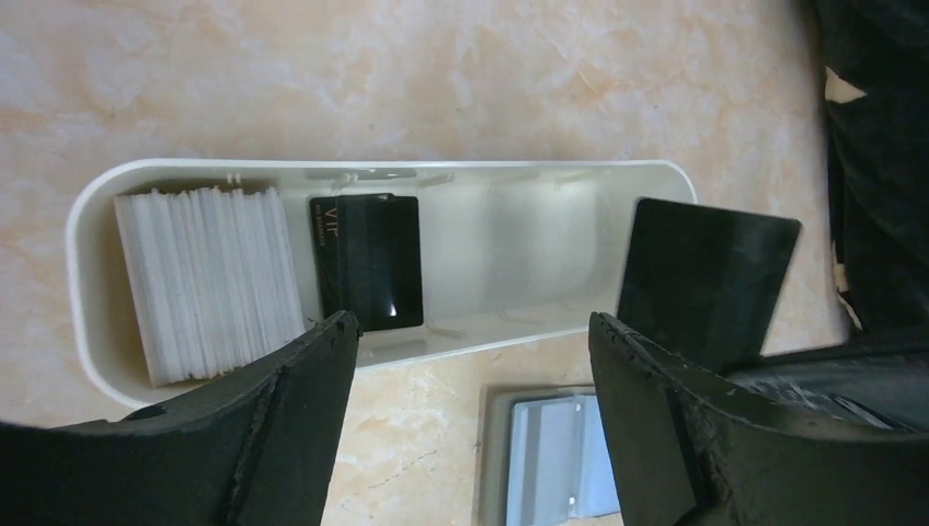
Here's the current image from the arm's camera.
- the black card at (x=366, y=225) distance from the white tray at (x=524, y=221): 4.6 inches
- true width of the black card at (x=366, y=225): 2.6 inches
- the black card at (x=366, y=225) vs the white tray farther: the white tray
